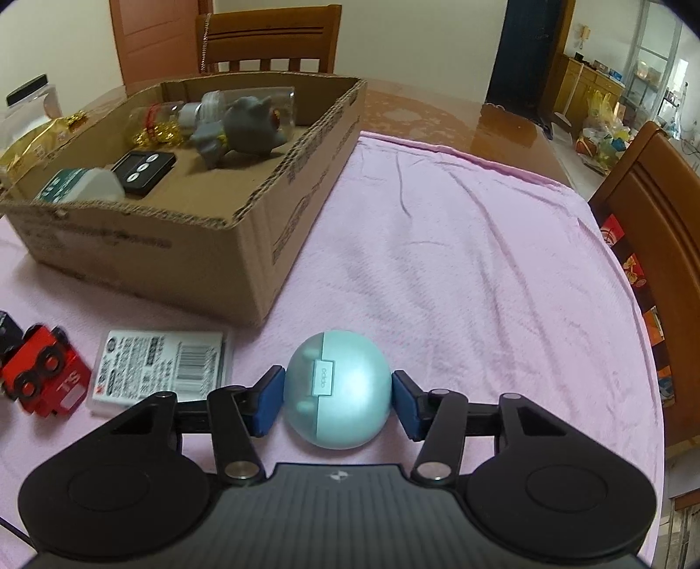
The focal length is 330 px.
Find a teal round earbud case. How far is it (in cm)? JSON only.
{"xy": [338, 389], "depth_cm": 11.8}
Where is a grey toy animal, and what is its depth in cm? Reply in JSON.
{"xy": [246, 128], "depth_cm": 22.8}
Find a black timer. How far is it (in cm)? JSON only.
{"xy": [142, 170], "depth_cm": 22.9}
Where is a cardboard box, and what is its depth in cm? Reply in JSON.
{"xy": [246, 262], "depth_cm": 13.3}
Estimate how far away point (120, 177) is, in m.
0.23
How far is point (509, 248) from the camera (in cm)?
22.4
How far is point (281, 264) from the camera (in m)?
0.18
